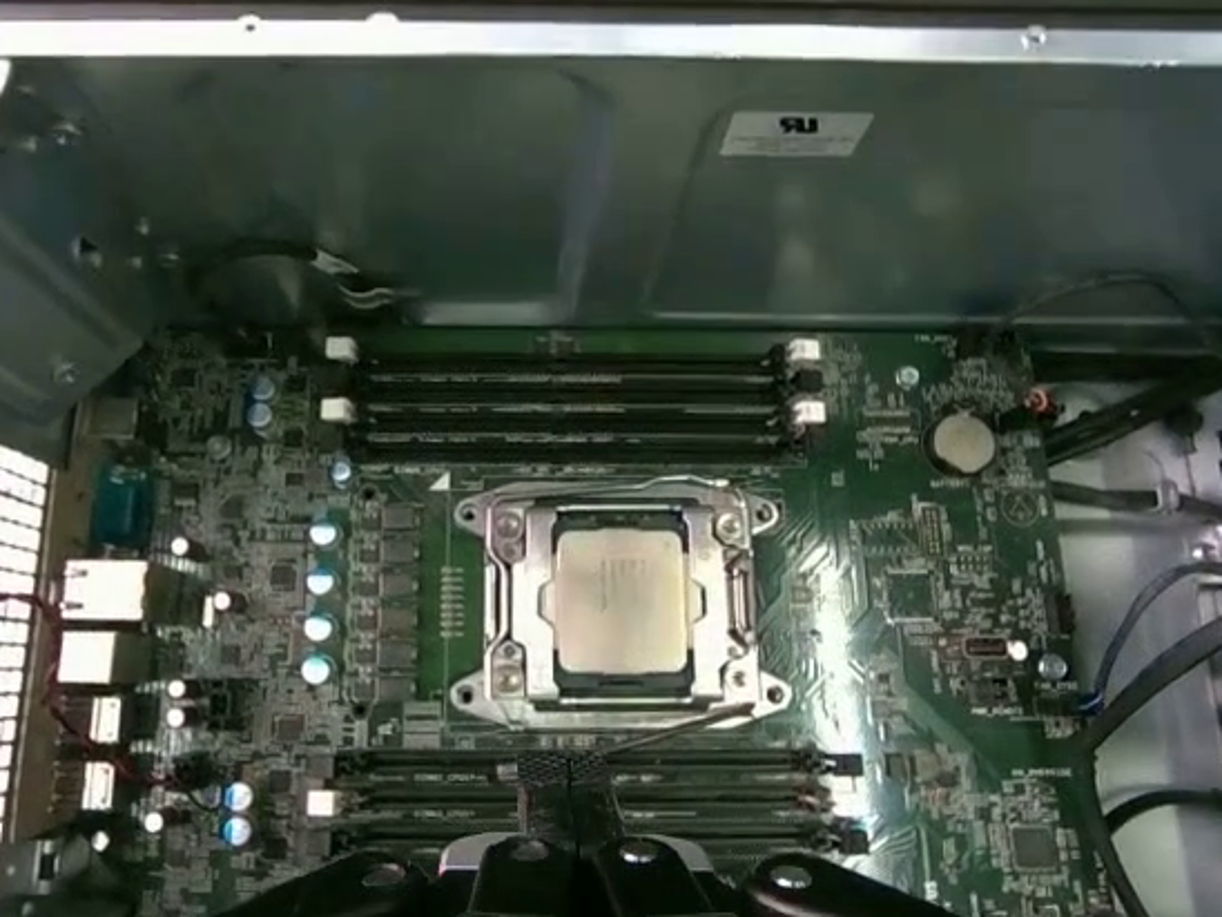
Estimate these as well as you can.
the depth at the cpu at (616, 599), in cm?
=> Relative to the camera, the cpu at (616, 599) sits at a depth of 26.8 cm.
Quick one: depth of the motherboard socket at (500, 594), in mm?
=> The motherboard socket at (500, 594) has a depth from the camera of 272 mm.
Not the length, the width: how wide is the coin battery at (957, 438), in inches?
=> The physical width of the coin battery at (957, 438) comes out to 0.8 in.
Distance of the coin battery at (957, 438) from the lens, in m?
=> Measured from the camera, the coin battery at (957, 438) is 0.285 m away.
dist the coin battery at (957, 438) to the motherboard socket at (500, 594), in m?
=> The distance separating the coin battery at (957, 438) and the motherboard socket at (500, 594) is roughly 0.156 m.
